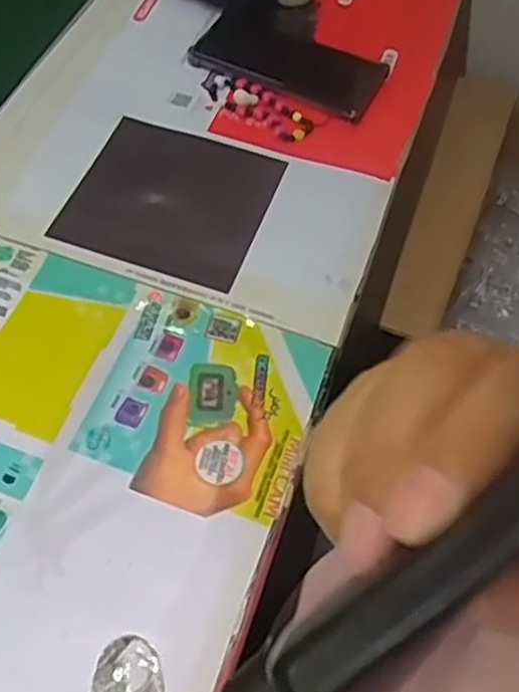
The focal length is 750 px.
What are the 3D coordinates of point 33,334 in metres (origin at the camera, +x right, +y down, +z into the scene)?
(-0.155, -0.007, 0.509)

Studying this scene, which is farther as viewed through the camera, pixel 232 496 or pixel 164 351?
pixel 164 351

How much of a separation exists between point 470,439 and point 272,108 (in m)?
0.51

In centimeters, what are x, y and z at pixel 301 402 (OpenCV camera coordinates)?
(2.7, 3.6, 48.6)

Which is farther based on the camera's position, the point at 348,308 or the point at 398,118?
the point at 398,118

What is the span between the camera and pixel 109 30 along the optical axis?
0.66m

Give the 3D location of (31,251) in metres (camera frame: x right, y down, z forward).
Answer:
(-0.167, -0.069, 0.537)

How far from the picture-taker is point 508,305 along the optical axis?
2.693 feet

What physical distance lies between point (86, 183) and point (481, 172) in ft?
1.27

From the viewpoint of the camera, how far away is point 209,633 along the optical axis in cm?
42.4

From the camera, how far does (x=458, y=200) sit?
72.4 cm

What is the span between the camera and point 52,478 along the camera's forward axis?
45.5 cm

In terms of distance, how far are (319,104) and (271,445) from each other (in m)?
0.31

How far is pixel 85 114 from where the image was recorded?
24.09 inches

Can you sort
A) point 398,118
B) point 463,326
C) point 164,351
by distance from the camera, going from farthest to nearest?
point 463,326, point 398,118, point 164,351

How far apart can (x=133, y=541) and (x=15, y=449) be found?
0.09m

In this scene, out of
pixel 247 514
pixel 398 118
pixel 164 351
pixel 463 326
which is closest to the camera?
pixel 247 514

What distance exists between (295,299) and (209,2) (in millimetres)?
328

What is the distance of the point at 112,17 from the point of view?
0.67 metres

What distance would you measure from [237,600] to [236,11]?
0.51m

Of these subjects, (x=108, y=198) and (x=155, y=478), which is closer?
(x=155, y=478)

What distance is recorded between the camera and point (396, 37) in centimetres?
65.9

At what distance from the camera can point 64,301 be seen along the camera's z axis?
51.8cm
